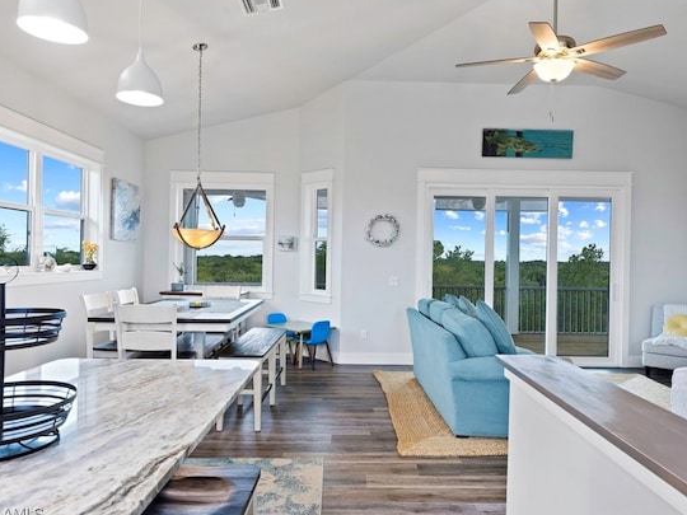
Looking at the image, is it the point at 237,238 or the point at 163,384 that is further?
the point at 237,238

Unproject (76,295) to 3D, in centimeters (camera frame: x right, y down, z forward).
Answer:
(-264, 38, 446)

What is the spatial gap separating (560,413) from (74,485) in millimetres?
1146

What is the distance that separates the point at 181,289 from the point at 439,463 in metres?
3.63

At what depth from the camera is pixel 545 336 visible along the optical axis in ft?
17.8

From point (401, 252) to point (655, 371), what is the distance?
334cm

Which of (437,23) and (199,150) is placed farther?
(199,150)

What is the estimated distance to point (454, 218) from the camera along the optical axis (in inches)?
214

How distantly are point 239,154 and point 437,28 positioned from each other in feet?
9.86

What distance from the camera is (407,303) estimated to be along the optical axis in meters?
5.34

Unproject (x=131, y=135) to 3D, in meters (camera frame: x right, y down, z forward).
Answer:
(-2.67, -1.55, 5.65)

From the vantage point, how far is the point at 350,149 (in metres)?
5.31

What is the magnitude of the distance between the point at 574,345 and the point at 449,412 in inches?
122

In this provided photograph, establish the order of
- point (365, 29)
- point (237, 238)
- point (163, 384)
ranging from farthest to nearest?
point (237, 238)
point (365, 29)
point (163, 384)

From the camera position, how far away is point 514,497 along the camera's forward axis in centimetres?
160

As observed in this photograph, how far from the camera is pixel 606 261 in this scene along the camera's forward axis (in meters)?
5.37

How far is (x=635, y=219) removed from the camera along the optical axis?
5294mm

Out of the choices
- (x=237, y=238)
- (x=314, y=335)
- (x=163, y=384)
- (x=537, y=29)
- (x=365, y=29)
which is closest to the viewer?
(x=163, y=384)

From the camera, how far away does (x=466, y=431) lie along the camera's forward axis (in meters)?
3.11

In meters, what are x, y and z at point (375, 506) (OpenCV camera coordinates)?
(0.17, 1.30, 2.27)

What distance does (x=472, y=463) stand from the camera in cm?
276

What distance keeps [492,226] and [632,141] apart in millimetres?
2055

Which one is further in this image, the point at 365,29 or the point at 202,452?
the point at 365,29
